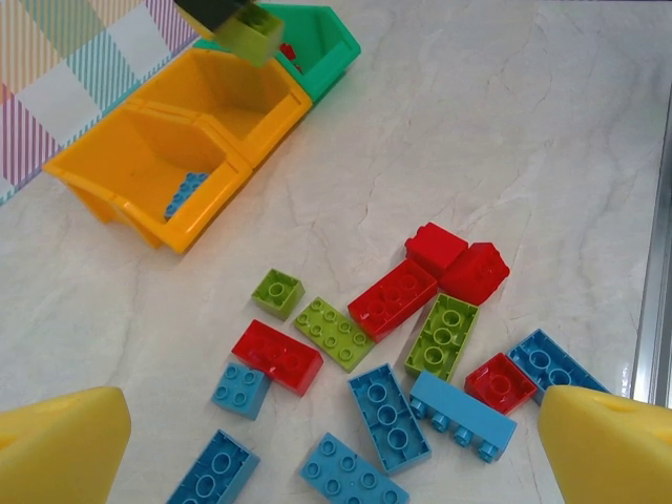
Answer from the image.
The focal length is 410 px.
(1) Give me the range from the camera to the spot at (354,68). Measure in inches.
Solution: About 22.5 in from the camera.
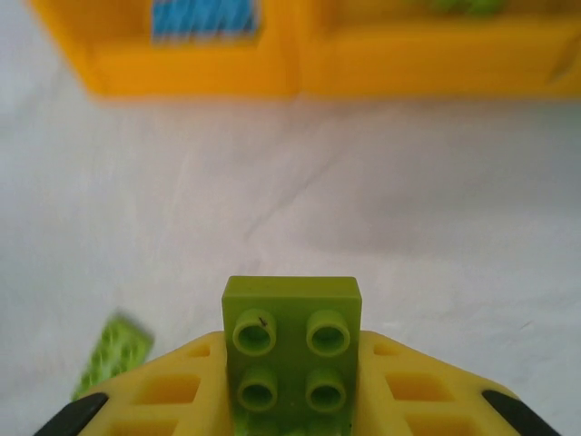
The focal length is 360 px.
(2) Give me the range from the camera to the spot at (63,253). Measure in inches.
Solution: About 9.5 in from the camera.
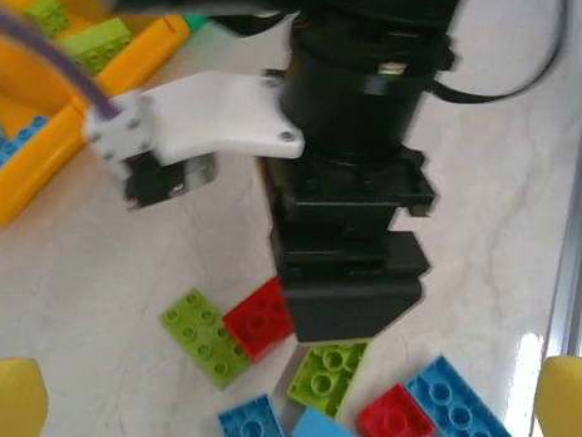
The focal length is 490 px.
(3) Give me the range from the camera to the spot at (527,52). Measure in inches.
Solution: About 18.8 in from the camera.
